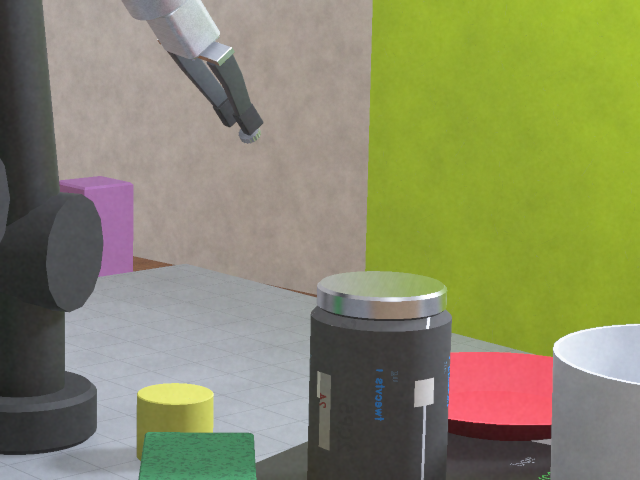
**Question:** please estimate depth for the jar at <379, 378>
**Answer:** about 1.11 m

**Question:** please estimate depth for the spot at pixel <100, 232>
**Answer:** about 1.27 m

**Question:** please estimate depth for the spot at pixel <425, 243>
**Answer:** about 1.99 m

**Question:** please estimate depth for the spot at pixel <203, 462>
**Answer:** about 1.11 m

